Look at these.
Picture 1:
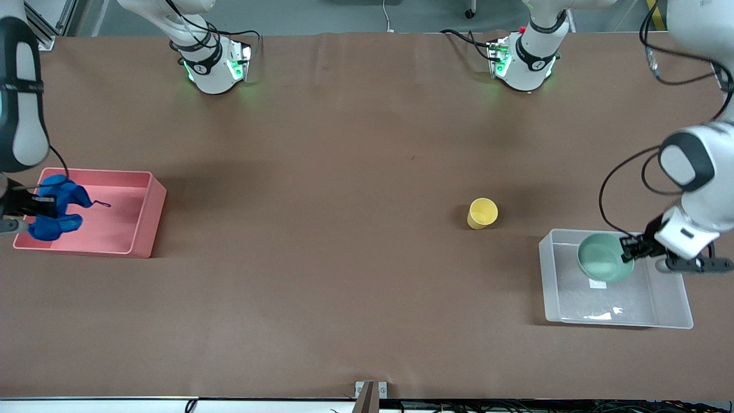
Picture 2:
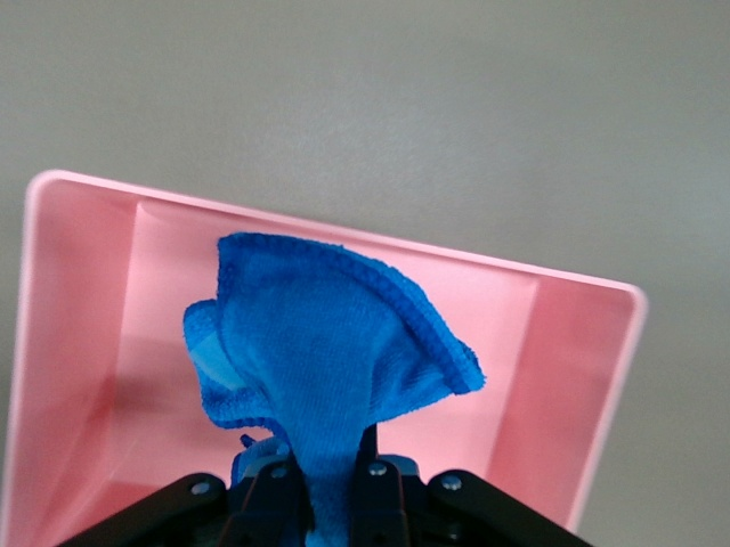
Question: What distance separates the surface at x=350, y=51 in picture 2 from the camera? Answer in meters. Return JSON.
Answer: {"value_m": 0.292}

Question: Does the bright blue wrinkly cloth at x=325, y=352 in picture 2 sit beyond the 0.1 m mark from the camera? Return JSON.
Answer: {"value": true}

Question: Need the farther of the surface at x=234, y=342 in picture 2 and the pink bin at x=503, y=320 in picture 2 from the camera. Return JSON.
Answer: {"value": "pink bin at x=503, y=320 in picture 2"}

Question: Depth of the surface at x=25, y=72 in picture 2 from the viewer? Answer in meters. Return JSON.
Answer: {"value_m": 0.273}

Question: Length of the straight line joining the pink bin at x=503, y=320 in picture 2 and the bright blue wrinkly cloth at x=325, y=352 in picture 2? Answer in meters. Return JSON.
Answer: {"value_m": 0.228}

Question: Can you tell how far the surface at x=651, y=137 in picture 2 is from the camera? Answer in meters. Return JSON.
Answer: {"value_m": 0.325}

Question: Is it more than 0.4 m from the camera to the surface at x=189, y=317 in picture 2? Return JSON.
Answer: {"value": false}

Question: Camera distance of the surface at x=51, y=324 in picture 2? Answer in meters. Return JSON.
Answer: {"value_m": 0.233}

